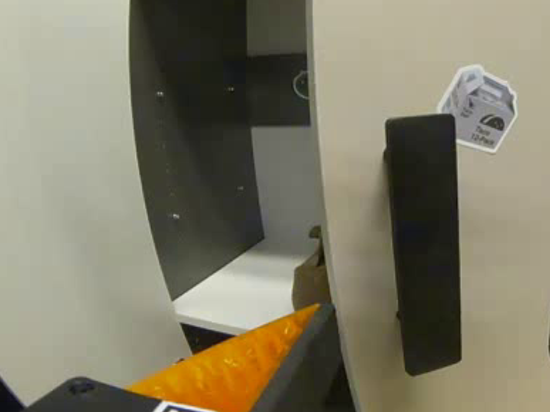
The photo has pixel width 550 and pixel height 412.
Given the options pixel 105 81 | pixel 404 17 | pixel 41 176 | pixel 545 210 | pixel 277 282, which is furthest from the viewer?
pixel 277 282

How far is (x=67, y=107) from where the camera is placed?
375 millimetres

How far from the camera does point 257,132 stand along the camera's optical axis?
2.352 ft

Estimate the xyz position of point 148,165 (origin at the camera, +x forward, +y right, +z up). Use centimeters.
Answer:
(50.2, -14.4, 4.4)

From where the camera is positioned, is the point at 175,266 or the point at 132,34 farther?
the point at 175,266

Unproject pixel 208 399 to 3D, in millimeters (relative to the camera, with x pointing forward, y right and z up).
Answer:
(105, -21, -55)

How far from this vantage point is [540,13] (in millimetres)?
224

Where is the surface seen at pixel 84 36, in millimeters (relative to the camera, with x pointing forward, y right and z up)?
(374, -189, 158)

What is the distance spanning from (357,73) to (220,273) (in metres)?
0.460

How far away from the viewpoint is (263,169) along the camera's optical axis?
2.412 ft

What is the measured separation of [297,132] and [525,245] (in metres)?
0.461

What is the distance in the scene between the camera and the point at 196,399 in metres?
0.105

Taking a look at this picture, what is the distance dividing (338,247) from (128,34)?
32.9 cm

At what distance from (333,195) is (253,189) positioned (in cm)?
48.1

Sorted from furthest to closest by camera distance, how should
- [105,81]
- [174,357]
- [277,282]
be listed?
[277,282] → [174,357] → [105,81]

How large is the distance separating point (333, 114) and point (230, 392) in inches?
7.38

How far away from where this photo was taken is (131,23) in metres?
0.435

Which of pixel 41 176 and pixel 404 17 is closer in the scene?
pixel 404 17

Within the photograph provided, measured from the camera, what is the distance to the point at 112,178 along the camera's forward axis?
441mm

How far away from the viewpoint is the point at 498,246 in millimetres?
282

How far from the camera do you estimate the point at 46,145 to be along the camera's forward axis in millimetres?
359

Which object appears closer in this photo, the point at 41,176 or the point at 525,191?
the point at 525,191

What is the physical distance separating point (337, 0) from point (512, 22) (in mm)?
112
